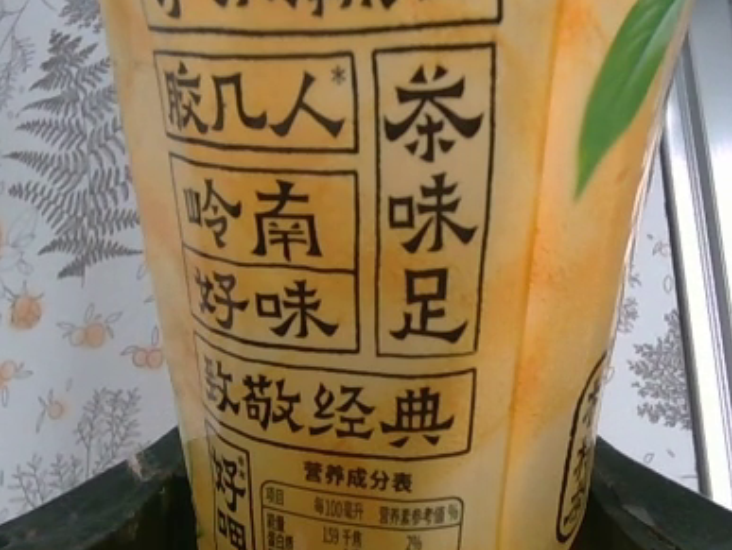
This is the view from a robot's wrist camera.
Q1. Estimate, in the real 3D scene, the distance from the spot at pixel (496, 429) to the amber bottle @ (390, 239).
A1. about 23 mm

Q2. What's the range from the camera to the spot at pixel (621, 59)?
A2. about 62 mm

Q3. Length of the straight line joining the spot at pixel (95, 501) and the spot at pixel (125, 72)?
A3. about 50 mm

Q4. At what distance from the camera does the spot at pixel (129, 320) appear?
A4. about 385 mm

